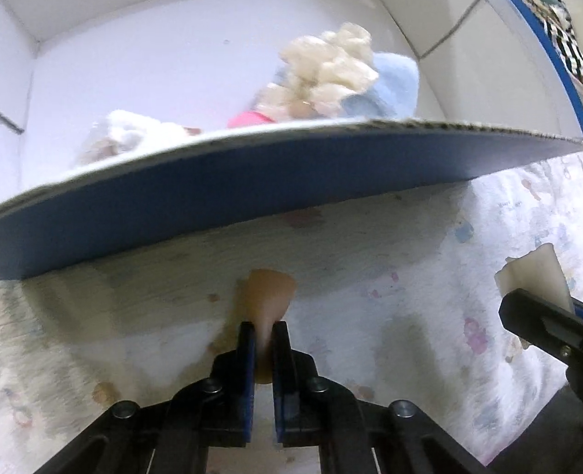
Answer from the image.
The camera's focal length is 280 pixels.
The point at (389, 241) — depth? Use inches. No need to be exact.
The depth is 6 inches.
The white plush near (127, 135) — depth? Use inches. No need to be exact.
The depth is 5 inches.
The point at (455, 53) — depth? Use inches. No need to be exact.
The depth is 6 inches.
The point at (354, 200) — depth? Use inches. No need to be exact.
The depth is 6 inches.
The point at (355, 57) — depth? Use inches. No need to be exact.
The depth is 4 inches.
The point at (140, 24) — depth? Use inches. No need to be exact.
The depth is 6 inches.
